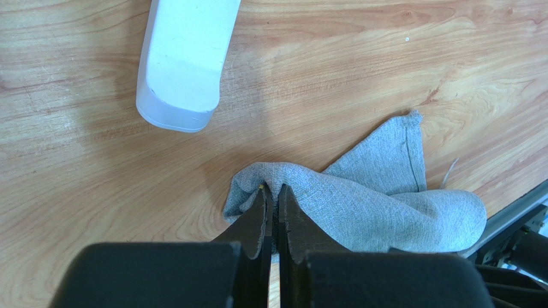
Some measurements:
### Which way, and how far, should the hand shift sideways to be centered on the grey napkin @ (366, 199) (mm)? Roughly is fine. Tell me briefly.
60 mm right, approximately.

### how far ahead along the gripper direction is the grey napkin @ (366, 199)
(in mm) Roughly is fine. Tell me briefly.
Around 16 mm forward.

